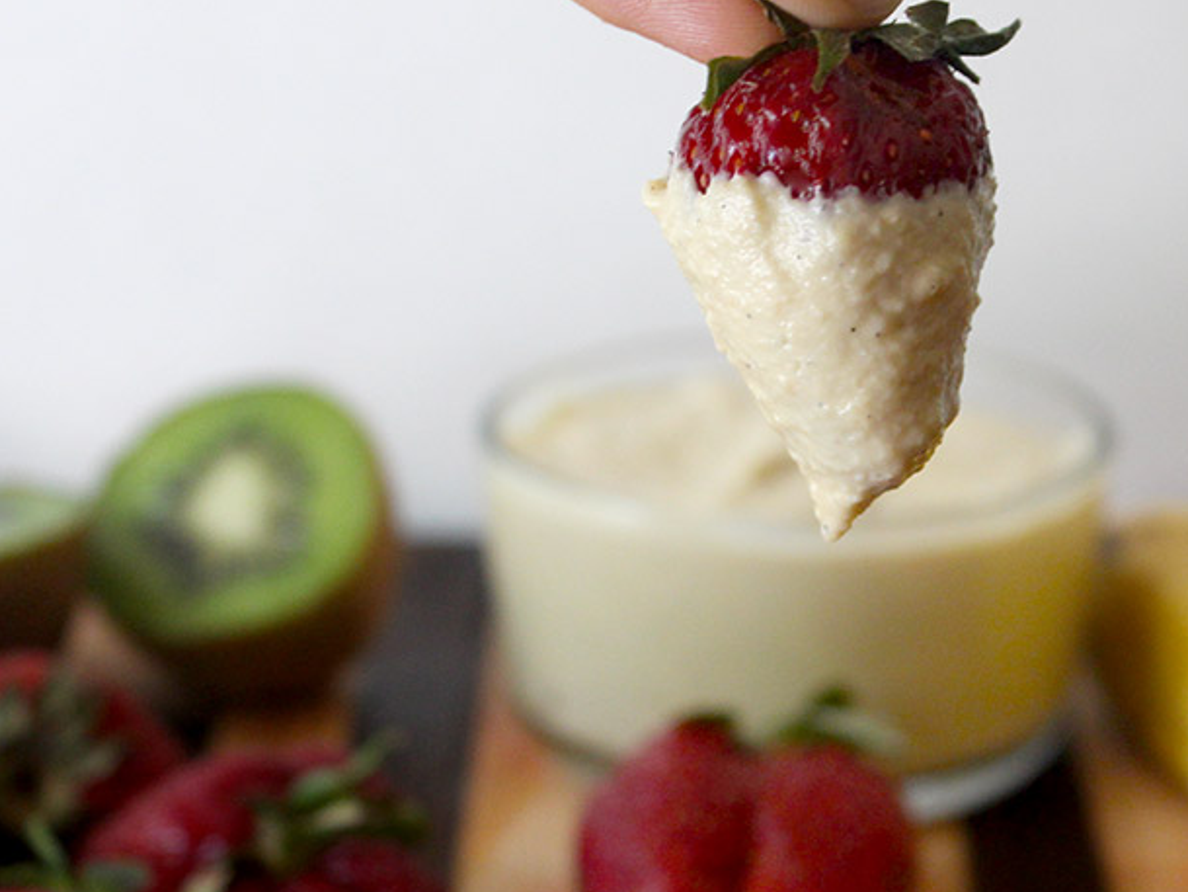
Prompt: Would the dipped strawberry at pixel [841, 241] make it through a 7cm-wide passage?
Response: Yes.

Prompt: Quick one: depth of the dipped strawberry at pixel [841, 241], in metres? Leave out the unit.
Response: 0.311

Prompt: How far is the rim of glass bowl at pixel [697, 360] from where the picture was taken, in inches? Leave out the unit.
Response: 19.8

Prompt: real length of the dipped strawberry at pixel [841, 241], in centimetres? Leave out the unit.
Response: 5.6

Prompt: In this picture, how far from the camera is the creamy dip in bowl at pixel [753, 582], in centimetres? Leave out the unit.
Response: 44.5

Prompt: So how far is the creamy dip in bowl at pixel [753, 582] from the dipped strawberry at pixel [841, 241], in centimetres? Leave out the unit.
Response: 13.9

